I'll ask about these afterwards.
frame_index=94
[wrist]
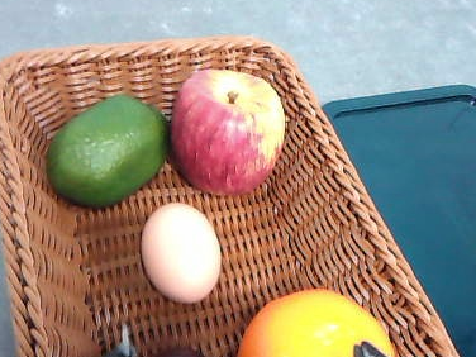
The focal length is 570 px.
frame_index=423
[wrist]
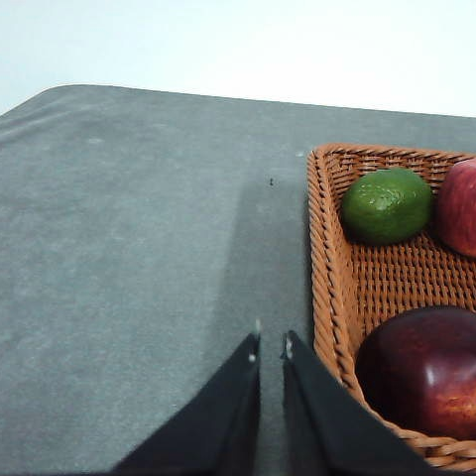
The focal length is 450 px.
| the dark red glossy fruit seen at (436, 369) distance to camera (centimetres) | 18.8 |
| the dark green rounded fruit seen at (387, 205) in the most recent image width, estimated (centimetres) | 6.8 |
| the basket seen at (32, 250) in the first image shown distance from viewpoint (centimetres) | 28.0 |
